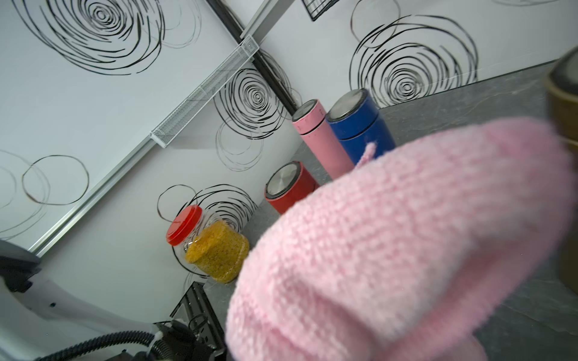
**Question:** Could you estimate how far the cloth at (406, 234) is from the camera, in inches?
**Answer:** Roughly 1.8 in from the viewpoint.

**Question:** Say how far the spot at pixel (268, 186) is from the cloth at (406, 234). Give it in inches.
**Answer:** My estimate is 8.9 in.

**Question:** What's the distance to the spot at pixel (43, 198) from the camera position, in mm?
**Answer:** Roughly 498 mm from the viewpoint.

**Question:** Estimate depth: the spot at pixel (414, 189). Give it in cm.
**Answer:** Around 4.5 cm.

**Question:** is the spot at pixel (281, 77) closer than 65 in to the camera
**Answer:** yes

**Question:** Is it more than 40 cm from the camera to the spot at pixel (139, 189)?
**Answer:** yes

